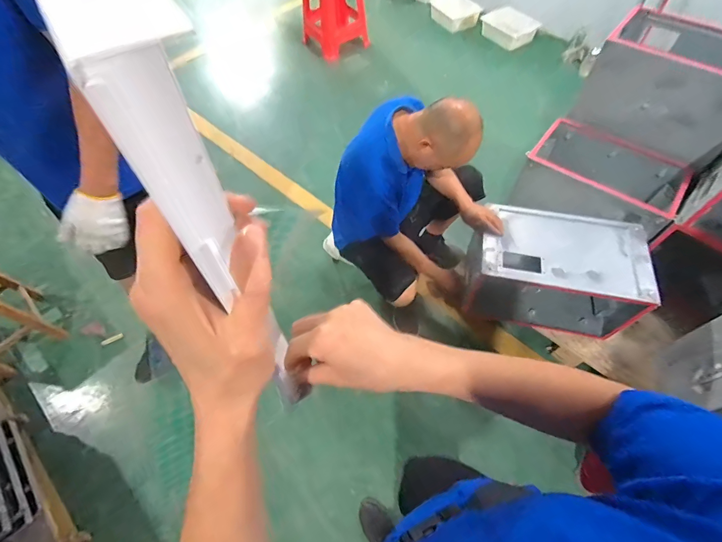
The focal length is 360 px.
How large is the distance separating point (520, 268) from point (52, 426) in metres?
1.910

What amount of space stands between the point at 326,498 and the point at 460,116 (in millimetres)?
1287

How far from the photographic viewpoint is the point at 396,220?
1.231m

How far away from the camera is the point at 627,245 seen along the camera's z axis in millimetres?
1149

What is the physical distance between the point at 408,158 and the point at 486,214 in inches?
14.03

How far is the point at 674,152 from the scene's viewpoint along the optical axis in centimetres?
127.6

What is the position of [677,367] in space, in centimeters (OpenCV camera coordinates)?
(100.2, 30.6, 113.1)

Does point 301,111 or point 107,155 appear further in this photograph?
point 301,111

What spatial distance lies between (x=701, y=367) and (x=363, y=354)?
4.310 feet

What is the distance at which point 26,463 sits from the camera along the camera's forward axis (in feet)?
4.043

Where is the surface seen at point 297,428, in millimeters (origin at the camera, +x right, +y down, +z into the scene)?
(-234, 583, 1320)

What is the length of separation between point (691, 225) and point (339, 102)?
188.8cm

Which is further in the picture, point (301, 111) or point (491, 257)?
point (301, 111)

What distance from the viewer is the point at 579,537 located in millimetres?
227

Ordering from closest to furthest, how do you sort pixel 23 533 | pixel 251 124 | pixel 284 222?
pixel 23 533 < pixel 284 222 < pixel 251 124

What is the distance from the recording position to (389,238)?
1294mm

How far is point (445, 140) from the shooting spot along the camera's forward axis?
39.07 inches

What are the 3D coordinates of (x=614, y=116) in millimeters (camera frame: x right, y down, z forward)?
(961, -586, 1355)

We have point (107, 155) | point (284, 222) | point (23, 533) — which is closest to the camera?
point (107, 155)

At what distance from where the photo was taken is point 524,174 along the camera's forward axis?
1.458 meters

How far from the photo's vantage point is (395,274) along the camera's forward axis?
113.4cm

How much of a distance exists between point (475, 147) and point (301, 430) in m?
1.128

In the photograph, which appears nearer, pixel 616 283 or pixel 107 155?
pixel 107 155
